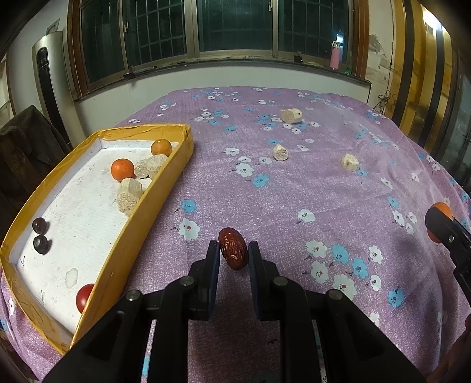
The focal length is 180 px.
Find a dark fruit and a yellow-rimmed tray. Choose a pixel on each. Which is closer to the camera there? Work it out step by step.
Dark fruit: pixel (232, 246), depth ≈ 11.1 cm
Yellow-rimmed tray: pixel (95, 242), depth ≈ 15.0 cm
Compare the depths: 11.1 < 15.0
Closer: dark fruit
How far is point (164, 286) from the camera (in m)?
0.13
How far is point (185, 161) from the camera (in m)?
0.23
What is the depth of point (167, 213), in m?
0.18
